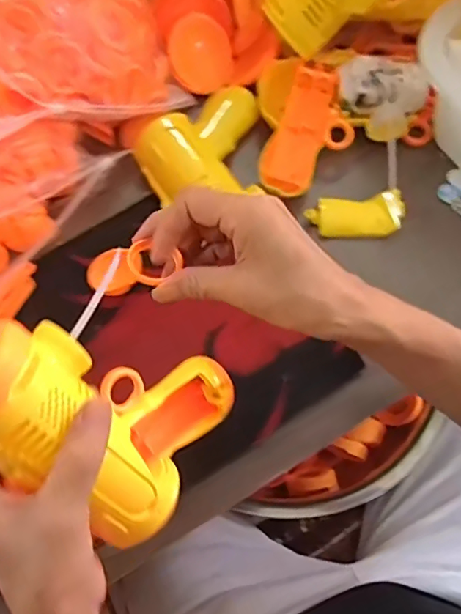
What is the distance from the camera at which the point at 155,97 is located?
0.474 m

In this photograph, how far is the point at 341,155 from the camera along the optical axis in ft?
1.582

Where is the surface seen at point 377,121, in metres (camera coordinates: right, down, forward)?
(0.120, -0.150, 0.466)

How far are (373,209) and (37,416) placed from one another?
342 mm

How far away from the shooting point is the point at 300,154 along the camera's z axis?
462mm

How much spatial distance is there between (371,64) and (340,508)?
43.2 centimetres

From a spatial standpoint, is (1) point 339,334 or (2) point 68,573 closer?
(2) point 68,573

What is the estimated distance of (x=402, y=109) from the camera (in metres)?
0.467

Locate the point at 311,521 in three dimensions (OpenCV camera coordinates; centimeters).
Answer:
(9.2, 24.2, 56.1)

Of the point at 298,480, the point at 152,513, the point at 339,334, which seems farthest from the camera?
the point at 298,480

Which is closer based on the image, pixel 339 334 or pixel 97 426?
pixel 97 426

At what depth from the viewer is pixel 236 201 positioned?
295 millimetres

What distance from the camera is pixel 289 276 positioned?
0.961 feet

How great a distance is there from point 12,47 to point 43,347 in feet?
0.910

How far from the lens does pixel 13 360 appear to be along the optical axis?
0.215 m

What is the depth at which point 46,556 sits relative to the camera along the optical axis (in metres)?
0.214

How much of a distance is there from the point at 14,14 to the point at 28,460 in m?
0.337

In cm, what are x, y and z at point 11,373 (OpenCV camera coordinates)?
(-9.4, 2.9, 21.3)

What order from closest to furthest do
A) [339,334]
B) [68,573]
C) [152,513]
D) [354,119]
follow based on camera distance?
[68,573]
[152,513]
[339,334]
[354,119]

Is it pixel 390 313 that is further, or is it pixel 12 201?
pixel 12 201

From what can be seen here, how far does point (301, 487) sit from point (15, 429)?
1.428ft

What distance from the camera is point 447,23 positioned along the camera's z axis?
1.392 feet

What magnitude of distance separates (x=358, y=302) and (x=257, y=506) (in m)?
0.324
